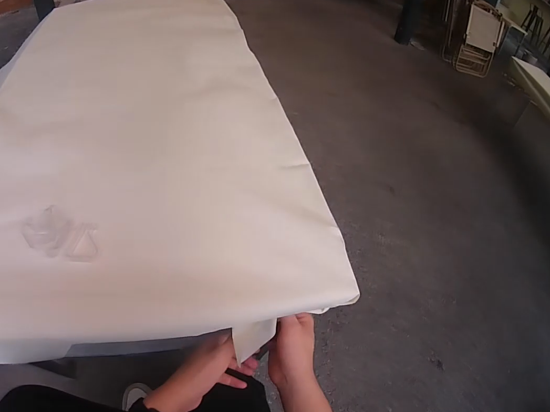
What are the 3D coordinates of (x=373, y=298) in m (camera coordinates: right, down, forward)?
(0.329, 0.289, 0.980)

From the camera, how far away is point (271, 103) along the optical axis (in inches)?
21.80

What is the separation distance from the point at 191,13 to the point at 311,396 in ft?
3.029

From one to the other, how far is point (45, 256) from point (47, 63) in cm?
54.3

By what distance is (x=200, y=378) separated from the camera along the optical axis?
311 mm

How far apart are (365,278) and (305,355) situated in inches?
27.25

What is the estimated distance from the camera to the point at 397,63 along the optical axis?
2.095m

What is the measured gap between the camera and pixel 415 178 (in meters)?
1.356

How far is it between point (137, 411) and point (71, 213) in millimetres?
257

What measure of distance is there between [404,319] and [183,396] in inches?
34.11

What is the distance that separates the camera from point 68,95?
48.8 cm

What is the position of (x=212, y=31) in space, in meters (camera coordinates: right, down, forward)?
(-0.133, -0.437, 0.707)

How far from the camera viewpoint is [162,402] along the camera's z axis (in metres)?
0.283

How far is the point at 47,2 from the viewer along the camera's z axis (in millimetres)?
1285

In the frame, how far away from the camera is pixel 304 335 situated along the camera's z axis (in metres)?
0.381

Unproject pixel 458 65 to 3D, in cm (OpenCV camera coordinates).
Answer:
(172.9, -125.1, 237.6)

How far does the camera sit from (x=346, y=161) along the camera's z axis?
4.164ft
